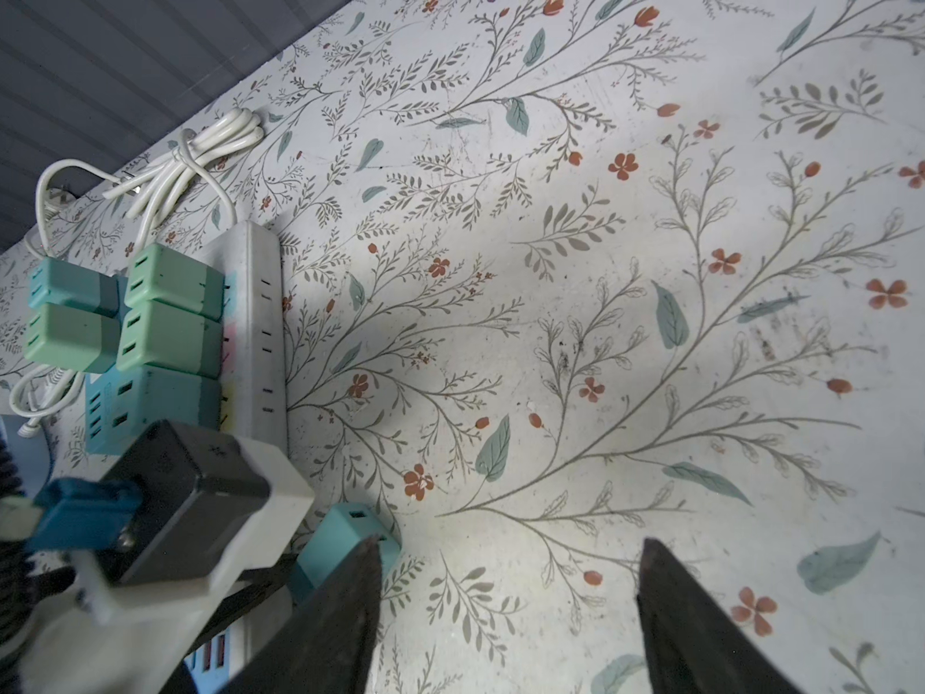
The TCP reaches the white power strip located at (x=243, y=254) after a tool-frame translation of 20 cm left, 1 cm up and 23 cm forward.
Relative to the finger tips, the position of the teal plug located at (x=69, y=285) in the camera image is higher.
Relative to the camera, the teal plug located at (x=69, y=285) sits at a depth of 32 cm.
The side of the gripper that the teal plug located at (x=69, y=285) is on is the left.
